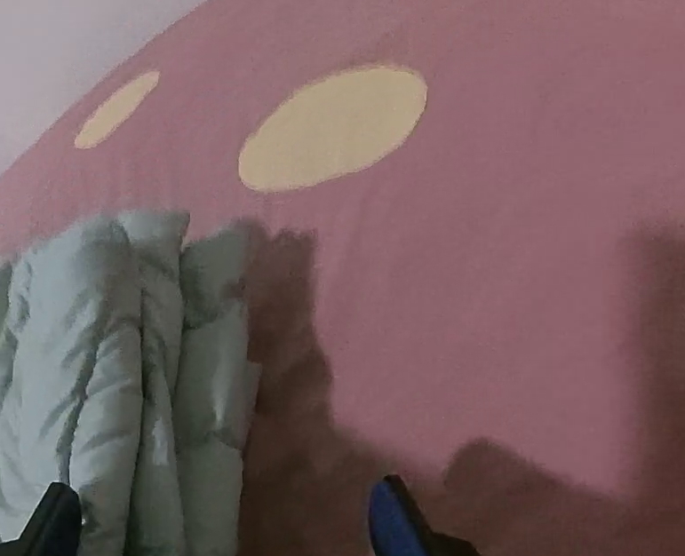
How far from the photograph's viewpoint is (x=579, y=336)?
0.146 meters

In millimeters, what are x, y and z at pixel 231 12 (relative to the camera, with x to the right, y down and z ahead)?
(-100, -277, 516)

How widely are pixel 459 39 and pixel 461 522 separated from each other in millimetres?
236

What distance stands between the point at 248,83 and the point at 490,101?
0.200 m

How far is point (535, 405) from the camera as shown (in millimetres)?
141

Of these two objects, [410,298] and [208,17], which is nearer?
[410,298]

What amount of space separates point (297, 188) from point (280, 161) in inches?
1.24

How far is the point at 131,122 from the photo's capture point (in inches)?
18.10

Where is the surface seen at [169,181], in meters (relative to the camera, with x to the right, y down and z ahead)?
(-0.107, -0.063, 0.335)

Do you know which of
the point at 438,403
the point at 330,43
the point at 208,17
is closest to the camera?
the point at 438,403

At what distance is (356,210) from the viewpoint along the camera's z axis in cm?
22.8

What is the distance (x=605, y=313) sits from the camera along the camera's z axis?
5.73 inches

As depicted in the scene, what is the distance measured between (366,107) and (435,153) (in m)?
0.065

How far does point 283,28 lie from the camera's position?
405mm

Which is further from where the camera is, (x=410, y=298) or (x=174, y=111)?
(x=174, y=111)

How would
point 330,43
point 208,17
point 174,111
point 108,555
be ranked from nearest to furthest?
point 108,555 → point 330,43 → point 174,111 → point 208,17

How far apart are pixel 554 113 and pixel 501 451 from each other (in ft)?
0.444

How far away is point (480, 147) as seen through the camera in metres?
0.214

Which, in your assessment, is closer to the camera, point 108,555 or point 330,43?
point 108,555

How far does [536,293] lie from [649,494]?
0.070 meters

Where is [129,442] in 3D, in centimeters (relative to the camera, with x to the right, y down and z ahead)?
(-5.5, 4.3, 13.2)

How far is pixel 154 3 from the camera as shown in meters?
0.617

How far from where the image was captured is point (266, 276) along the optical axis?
0.230m
